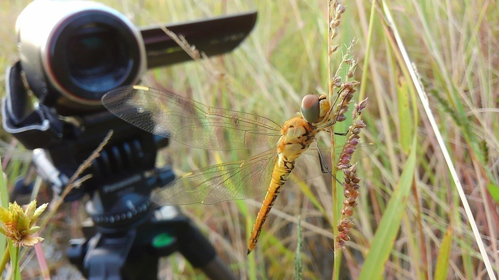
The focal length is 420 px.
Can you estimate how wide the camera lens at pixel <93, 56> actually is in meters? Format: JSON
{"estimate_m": 0.043}
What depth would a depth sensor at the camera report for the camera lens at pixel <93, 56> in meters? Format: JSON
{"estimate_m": 0.204}
